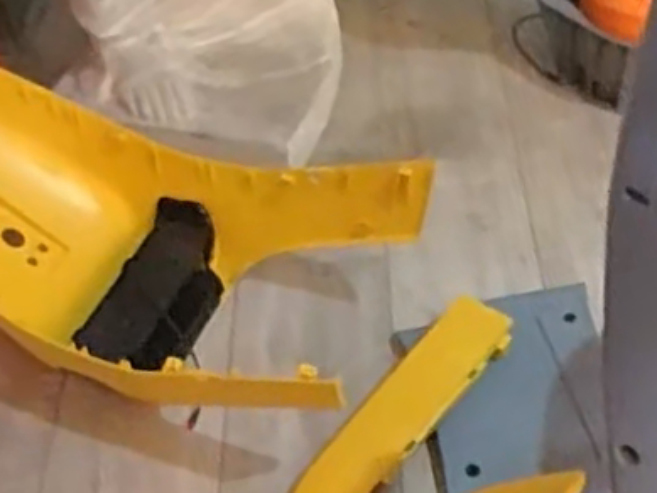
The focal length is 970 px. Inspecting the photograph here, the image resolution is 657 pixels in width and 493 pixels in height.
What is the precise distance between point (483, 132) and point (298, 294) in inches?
18.37

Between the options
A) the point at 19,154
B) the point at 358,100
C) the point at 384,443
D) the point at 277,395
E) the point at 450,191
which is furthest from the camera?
the point at 358,100

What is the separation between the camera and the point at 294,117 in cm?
137.0

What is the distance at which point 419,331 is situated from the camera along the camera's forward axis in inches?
45.86

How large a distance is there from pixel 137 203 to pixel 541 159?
55.6 centimetres

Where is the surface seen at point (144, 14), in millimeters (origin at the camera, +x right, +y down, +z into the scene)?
(-252, -318, 1343)

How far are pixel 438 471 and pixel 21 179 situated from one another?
0.59m

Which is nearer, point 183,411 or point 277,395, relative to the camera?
point 277,395

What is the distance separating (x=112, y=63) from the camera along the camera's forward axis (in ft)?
4.50

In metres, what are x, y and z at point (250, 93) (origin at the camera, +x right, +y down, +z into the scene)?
(-0.112, -0.221, 1.415)

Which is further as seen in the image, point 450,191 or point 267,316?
point 450,191

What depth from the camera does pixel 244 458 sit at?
107.6cm

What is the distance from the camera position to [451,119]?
1.55 meters

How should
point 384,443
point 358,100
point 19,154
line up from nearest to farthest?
point 384,443 → point 19,154 → point 358,100

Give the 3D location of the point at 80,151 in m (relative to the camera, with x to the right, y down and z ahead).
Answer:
(-0.292, -0.112, 1.146)

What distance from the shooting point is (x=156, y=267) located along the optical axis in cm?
118.8

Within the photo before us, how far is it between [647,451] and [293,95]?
3.037 feet

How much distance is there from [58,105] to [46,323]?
0.866 feet

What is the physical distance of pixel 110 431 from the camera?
43.33 inches

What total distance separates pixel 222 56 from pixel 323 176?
0.41m

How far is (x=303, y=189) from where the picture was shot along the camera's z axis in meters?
1.14

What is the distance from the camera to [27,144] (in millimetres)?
1134
